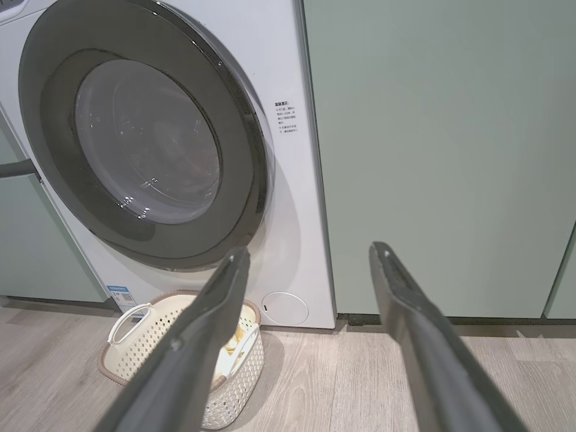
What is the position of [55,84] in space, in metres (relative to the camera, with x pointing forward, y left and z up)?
(0.518, 0.401, 0.227)

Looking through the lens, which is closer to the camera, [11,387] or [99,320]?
[11,387]

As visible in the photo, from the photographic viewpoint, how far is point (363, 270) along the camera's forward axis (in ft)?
1.873

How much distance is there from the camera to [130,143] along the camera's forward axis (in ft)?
1.923

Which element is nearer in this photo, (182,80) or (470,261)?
(182,80)

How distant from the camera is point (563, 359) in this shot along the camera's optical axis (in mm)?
539

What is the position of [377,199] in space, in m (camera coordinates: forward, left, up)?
(0.488, -0.151, 0.028)

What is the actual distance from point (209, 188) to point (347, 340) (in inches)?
18.02

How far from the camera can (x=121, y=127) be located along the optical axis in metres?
0.573

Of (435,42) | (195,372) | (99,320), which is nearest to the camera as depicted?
(195,372)

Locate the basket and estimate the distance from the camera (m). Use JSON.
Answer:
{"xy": [126, 342], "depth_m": 0.631}

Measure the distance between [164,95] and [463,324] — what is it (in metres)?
0.759

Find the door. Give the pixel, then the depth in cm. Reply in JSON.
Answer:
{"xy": [48, 120], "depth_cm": 55.0}

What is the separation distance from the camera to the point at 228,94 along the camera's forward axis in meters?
0.431

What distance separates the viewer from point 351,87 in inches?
16.23

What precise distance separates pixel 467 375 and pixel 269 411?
613 mm

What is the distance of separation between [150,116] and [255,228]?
0.279m

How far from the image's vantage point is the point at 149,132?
22.17 inches

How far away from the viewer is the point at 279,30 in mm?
397
